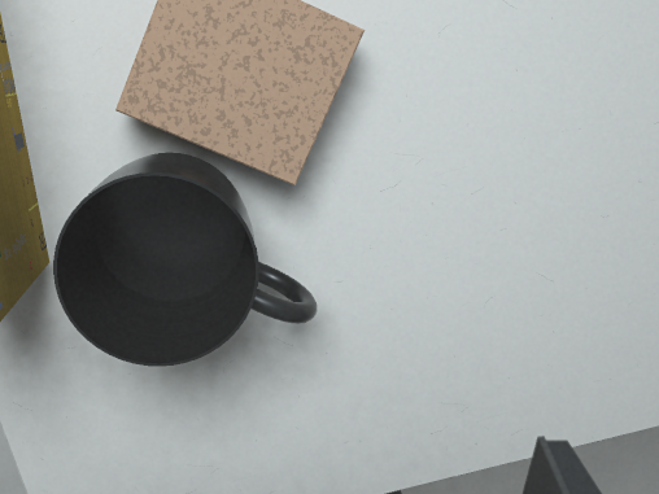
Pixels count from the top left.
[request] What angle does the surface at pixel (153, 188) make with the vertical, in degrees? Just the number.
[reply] 90
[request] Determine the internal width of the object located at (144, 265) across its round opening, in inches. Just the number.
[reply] 3.3
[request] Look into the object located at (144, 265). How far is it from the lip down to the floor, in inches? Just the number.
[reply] 2.8
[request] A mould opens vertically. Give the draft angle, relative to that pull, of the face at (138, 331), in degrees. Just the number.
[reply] 1
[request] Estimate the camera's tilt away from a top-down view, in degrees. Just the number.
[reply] 19
